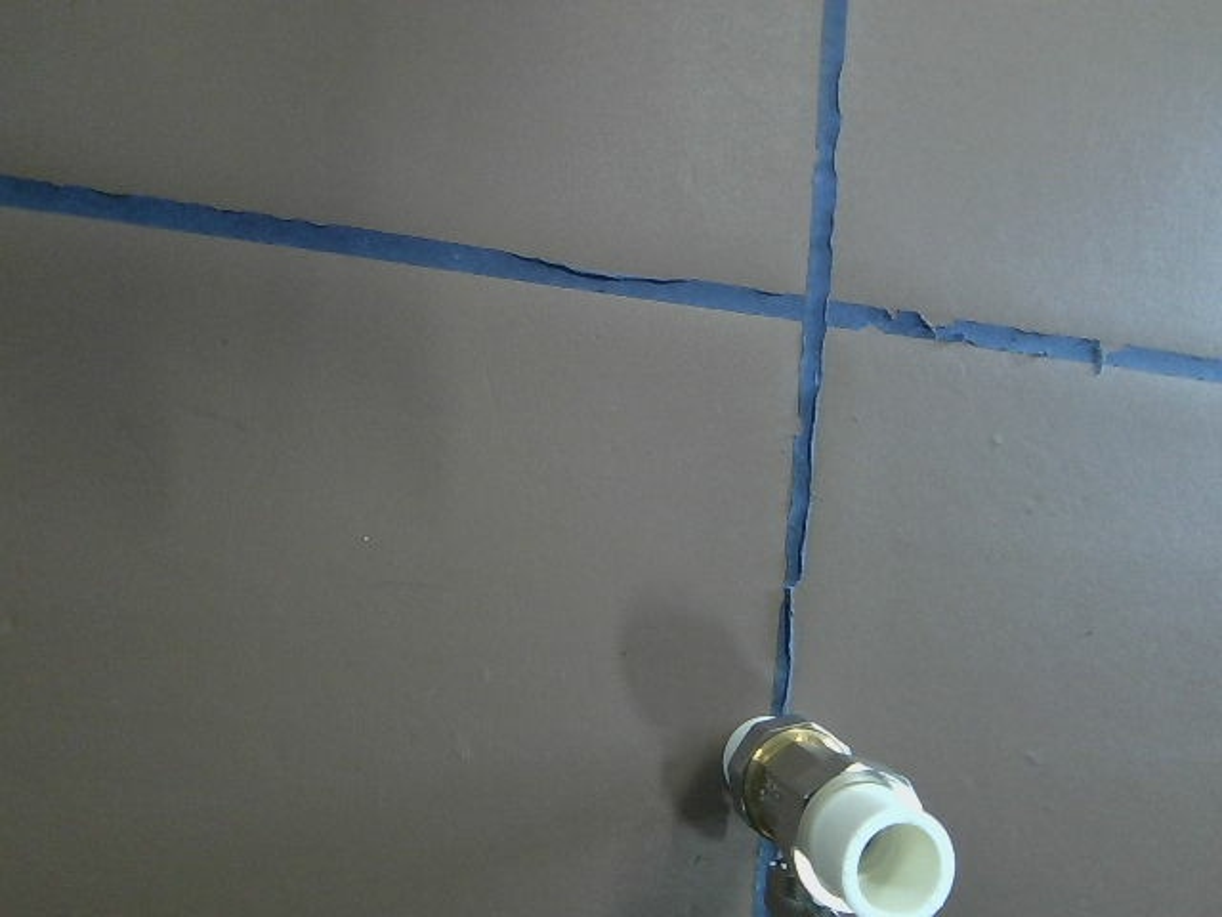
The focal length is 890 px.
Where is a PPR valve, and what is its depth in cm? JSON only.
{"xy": [854, 831], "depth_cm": 23.2}
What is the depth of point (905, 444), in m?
0.345
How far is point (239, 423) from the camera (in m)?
0.294
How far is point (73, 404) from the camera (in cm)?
28.4
